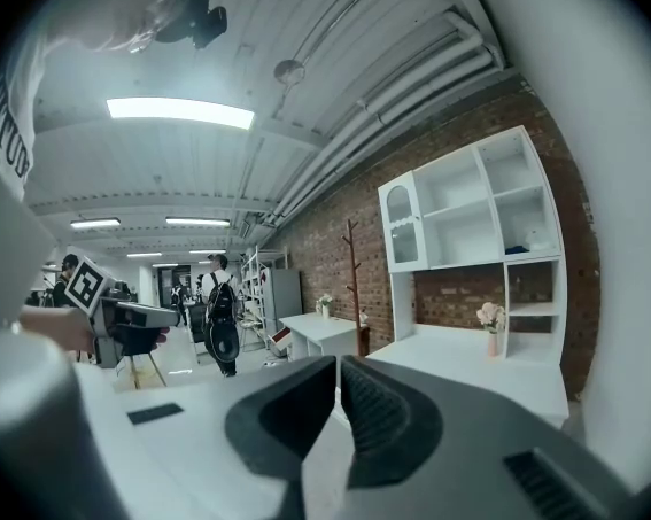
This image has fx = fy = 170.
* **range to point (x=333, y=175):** 80.8 inches.
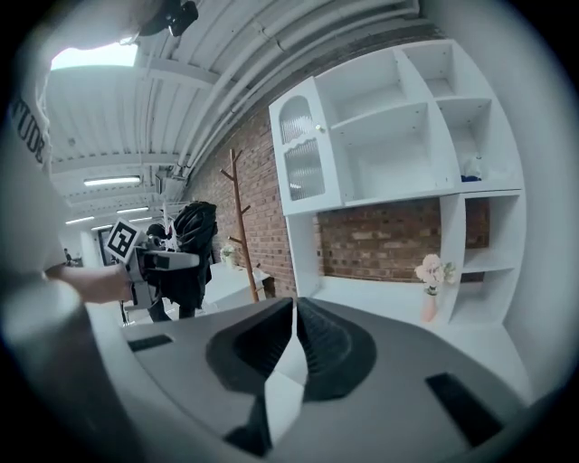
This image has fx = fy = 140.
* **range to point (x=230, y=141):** 58.7 inches.
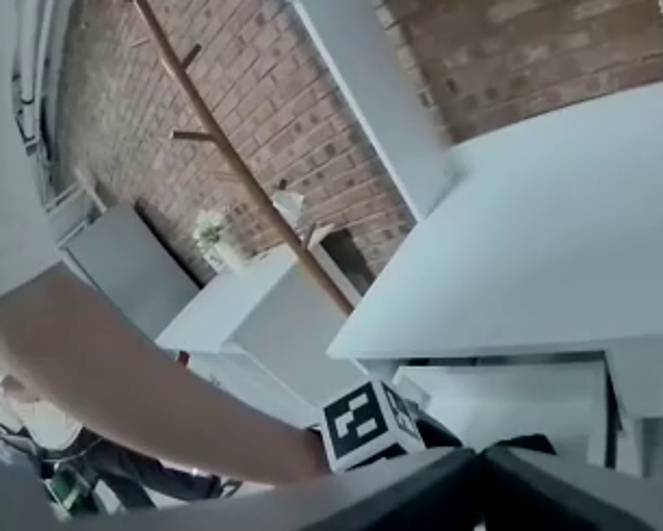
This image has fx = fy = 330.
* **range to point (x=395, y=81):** 28.0 inches.
